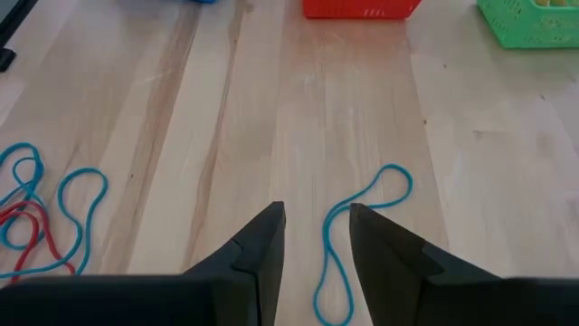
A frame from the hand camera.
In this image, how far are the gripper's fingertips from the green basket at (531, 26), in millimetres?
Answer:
341 millimetres
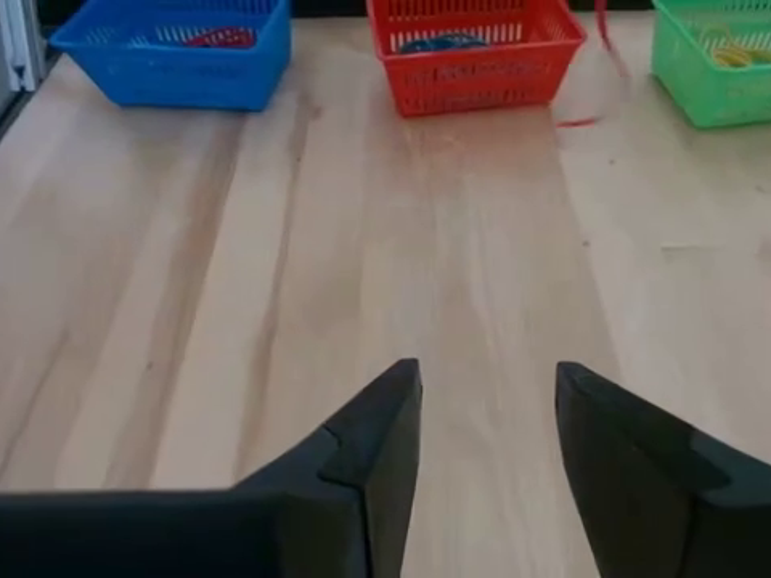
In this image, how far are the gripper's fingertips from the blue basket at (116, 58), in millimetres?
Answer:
406 millimetres
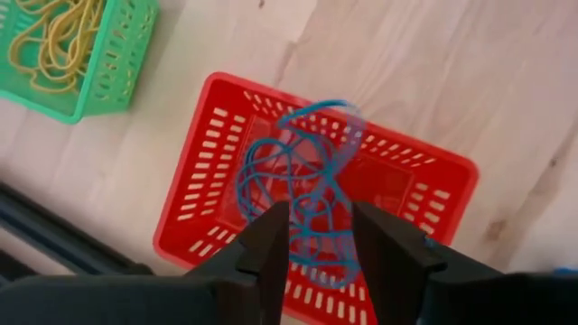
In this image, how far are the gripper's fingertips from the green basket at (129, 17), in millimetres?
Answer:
188 millimetres
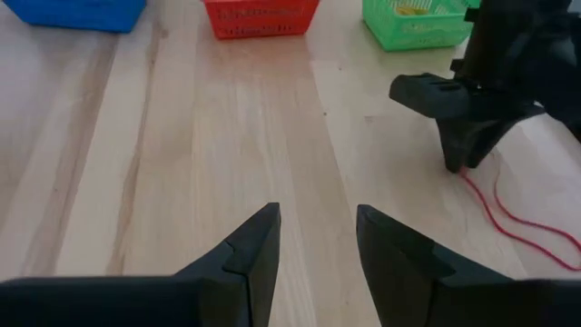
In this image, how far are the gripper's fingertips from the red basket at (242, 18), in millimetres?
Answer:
330 millimetres
